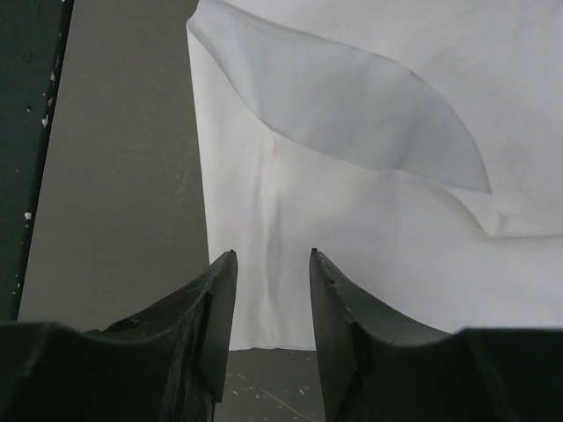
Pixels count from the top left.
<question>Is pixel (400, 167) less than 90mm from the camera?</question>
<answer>Nope</answer>
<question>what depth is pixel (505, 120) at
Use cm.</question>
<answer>15.3cm</answer>
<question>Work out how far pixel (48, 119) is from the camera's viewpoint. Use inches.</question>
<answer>6.6in</answer>
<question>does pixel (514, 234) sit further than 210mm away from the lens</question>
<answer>Nope</answer>
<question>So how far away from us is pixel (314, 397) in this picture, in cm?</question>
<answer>21.0cm</answer>
